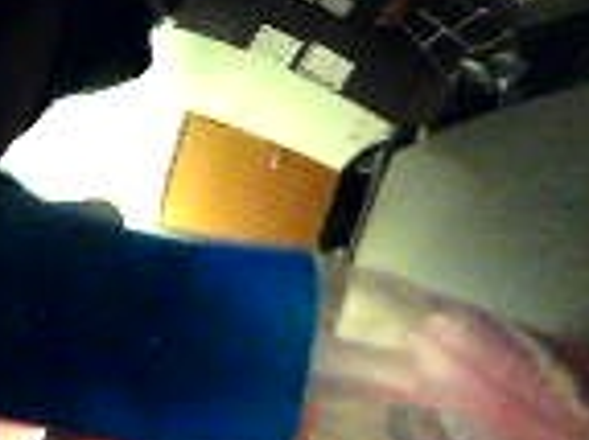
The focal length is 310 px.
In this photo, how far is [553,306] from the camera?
0.131m

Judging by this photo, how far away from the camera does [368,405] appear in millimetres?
57

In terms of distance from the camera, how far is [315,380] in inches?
2.52

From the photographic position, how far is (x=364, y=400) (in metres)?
0.058

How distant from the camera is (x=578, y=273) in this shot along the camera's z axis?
0.410 feet
